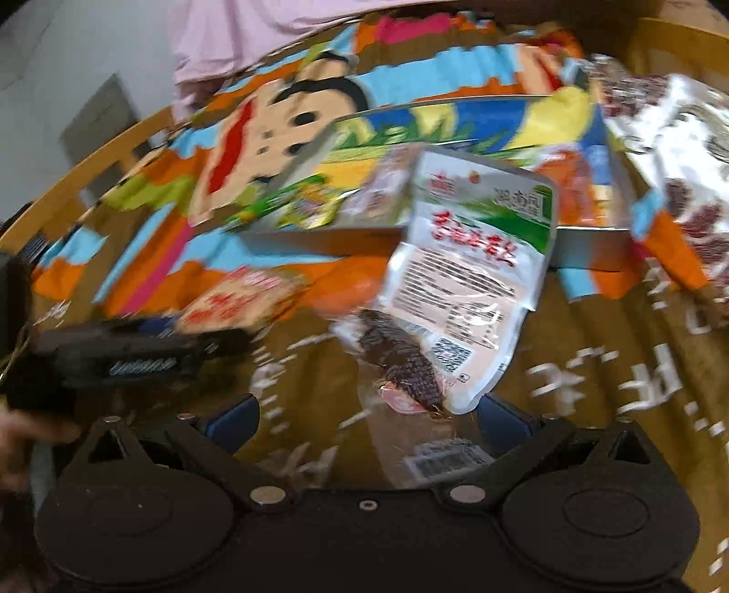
### Of the two, the spot at pixel [118, 378] and the spot at pixel [248, 250], which is closest to the camera?
(A) the spot at pixel [118, 378] (B) the spot at pixel [248, 250]
(A)

### i need the depth for the spot at pixel [634, 325]
(A) 13.1 cm (B) 9.1 cm
(A)

### I want to know how far the spot at pixel [474, 38] is from the camera.
(A) 37.5 cm (B) 8.7 cm (C) 18.0 cm
(A)

